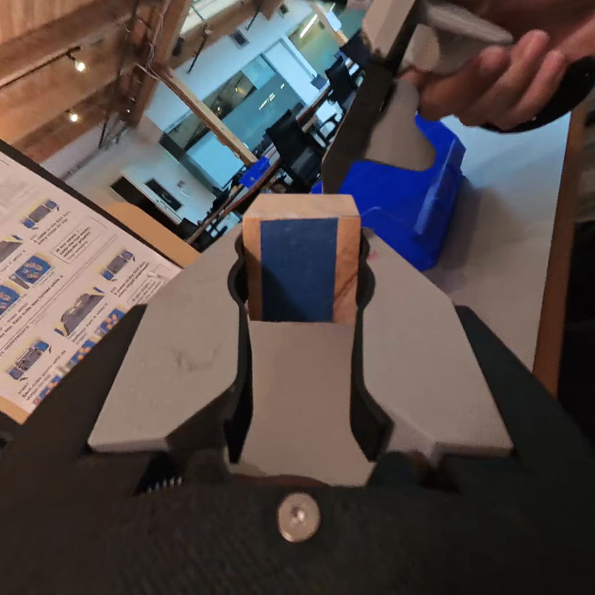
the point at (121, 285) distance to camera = 592 millimeters
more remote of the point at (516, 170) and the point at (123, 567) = the point at (516, 170)
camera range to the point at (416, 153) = 208 millimeters
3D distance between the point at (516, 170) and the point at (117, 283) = 583 millimeters
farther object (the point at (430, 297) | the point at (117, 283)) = the point at (117, 283)
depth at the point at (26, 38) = 3717 millimeters
